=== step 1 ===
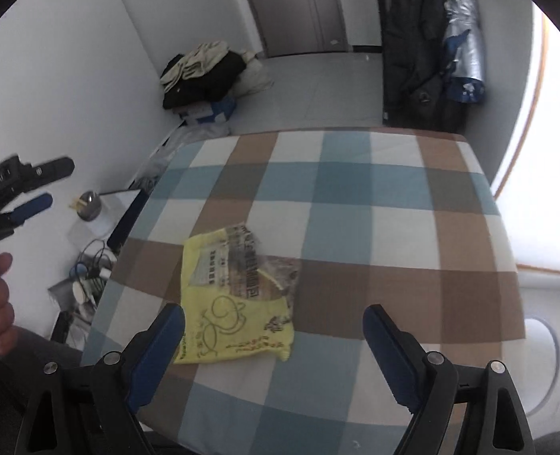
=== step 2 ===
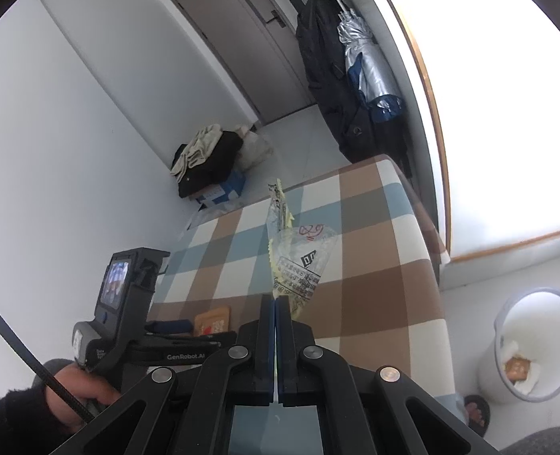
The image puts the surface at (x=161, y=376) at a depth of 6.0 cm.
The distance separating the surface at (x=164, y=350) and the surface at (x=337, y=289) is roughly 17.5 cm.
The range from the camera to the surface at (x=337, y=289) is 24.1 cm.
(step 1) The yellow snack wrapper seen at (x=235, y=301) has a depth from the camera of 19.5 cm.
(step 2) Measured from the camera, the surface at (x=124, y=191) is 112.7 cm away.
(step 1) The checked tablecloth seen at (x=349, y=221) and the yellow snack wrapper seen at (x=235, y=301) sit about 12.6 cm from each other.
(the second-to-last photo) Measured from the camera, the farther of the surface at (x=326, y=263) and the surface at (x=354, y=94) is the surface at (x=354, y=94).
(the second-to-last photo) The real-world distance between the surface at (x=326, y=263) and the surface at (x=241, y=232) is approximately 8.8 cm.
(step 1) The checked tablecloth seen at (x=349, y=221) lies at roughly 22.7 cm from the camera.
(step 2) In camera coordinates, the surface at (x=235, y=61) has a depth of 213.1 cm.
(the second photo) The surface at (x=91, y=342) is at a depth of 13.2 cm.
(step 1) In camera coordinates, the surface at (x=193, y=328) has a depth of 18.9 cm.
